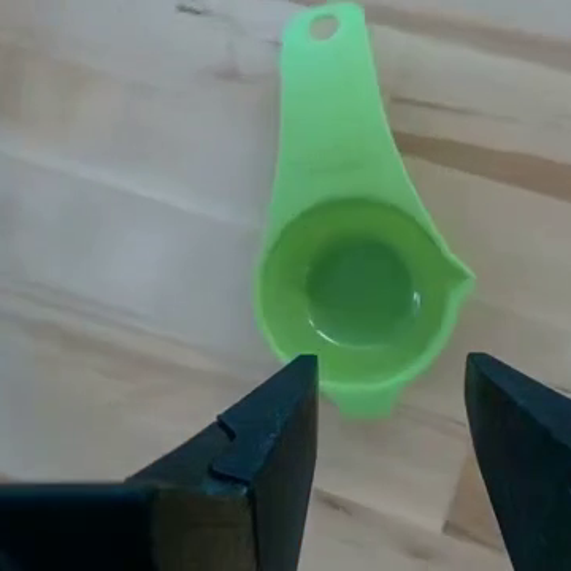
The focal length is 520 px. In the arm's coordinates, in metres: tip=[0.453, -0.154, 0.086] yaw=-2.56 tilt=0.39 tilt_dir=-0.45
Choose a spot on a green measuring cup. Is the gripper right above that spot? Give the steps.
Green measuring cup: at (364, 294)
Where the gripper would land: (420, 339)
Gap right in the image ≈ -0.023 m
Gap up in the image ≈ 0.014 m
Image right, in the arm's axes = (cos(yaw), sin(yaw)) = (cos(-2.56), sin(-2.56)) = (-0.836, -0.549)
Image up, in the arm's axes = (-sin(yaw), cos(yaw)) = (0.549, -0.836)
Move = gap right × image right + gap up × image up = -0.023 × (-0.836, -0.549) + 0.014 × (0.549, -0.836) = (0.027, 0.001) m
New position = tip + move = (0.453, -0.154) + (0.027, 0.001) = (0.480, -0.153) m
Length of the move = √(0.027² + 0.001²) = 0.027 m
Lined up (within 0.02 m)? 0.027 ≥ 0.02, so no
